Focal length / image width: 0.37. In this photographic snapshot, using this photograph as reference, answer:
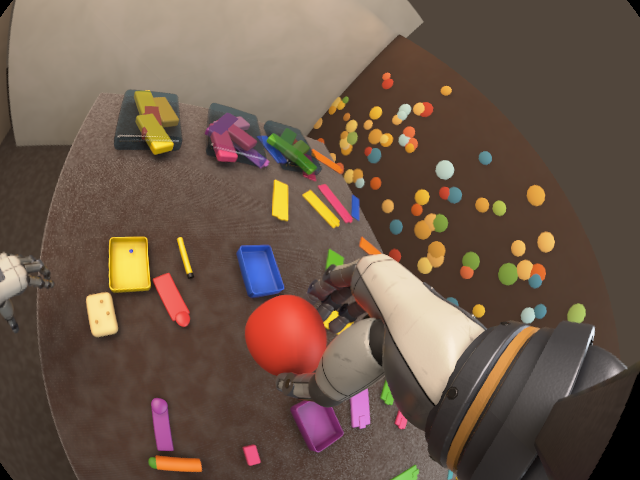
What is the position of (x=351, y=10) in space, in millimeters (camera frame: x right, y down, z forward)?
(208, -1518, 1015)

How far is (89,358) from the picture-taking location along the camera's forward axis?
258mm

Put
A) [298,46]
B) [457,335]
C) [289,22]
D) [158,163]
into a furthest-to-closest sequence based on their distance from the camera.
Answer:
[298,46] > [289,22] > [158,163] > [457,335]

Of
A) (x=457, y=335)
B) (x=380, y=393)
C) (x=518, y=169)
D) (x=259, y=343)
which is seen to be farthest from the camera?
(x=518, y=169)

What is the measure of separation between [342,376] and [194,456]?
0.499 metres

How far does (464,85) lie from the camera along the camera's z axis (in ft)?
3.286

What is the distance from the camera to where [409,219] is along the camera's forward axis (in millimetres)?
1347

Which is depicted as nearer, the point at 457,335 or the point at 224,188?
the point at 457,335

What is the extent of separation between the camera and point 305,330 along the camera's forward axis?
0.508 ft

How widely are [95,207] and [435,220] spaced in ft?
4.840

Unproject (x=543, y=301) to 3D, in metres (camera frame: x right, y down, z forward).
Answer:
(1.114, 0.306, 0.764)

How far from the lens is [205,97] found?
128.2 cm

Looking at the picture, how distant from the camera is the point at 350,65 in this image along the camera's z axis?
1.455m

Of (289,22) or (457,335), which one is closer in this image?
(457,335)

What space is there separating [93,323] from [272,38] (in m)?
1.650

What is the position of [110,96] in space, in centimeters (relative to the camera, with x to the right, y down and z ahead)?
(-85.1, -58.3, 55.0)

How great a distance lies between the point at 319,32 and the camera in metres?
1.133

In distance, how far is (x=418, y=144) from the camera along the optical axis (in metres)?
1.274

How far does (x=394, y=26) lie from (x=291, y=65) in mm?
857

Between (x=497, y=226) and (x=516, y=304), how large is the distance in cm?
42.1

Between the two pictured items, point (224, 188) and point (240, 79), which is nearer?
point (224, 188)

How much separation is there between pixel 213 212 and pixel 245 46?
3.981 ft

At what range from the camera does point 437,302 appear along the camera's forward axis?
84 mm
